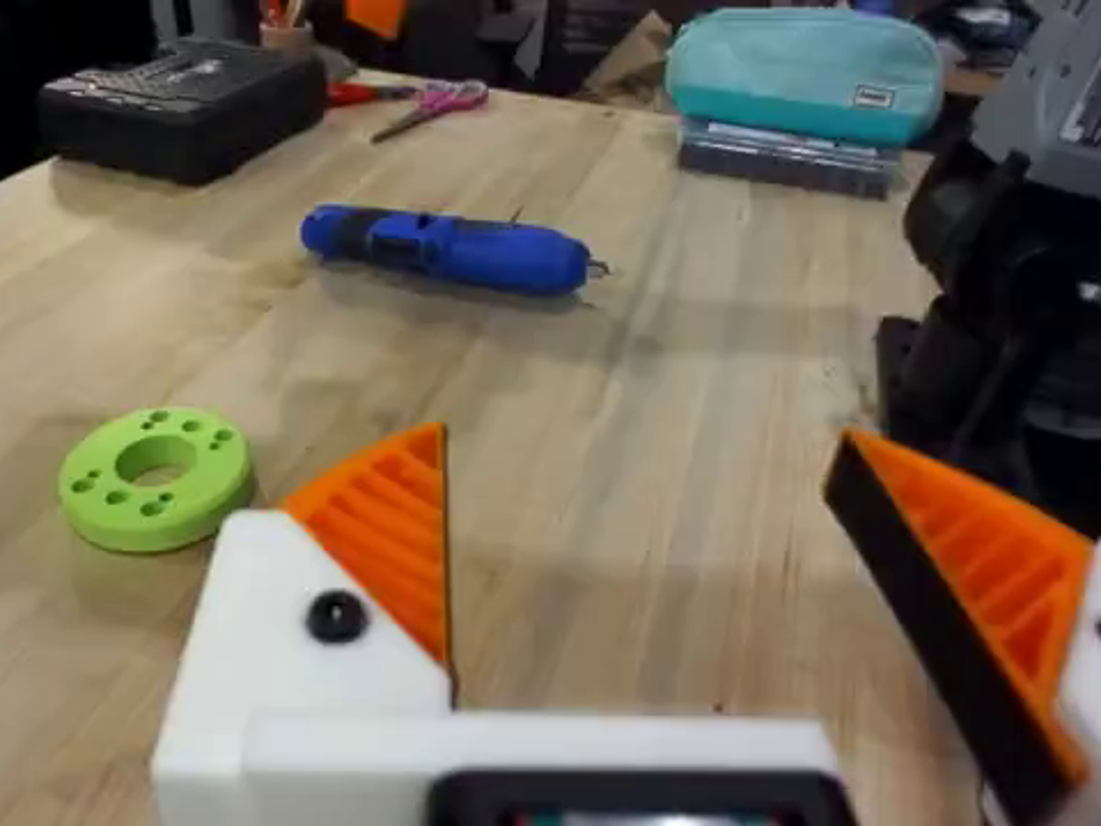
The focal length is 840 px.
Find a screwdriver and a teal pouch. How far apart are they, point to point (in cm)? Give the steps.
Screwdriver: at (526, 260), depth ≈ 55.4 cm
Teal pouch: at (826, 72), depth ≈ 72.7 cm
Gap across the image ≈ 34.1 cm
Depth gap = 72.7 − 55.4 = 17.3 cm
Distance = √(gap across the image² + depth gap²) = √(34.1² + 17.3²) = 38.2 cm
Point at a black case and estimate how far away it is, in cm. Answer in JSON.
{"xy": [173, 118], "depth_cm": 68.7}
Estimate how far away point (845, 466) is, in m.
0.18
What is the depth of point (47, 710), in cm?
31.6
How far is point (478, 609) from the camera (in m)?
0.36
